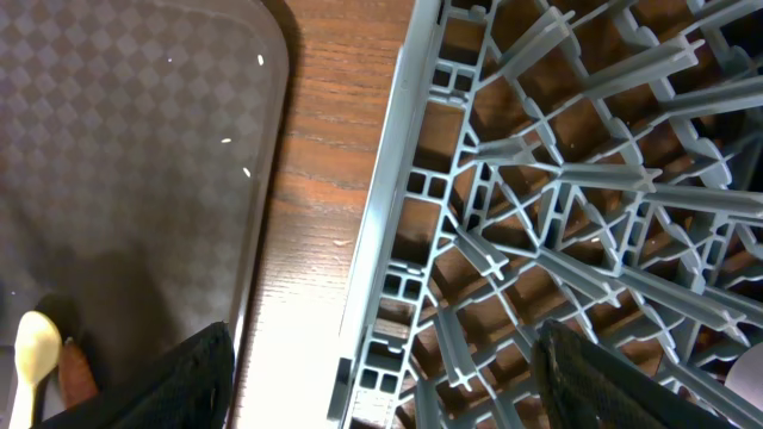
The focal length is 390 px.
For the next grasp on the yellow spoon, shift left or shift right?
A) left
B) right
A
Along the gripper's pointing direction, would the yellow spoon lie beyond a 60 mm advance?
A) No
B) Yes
B
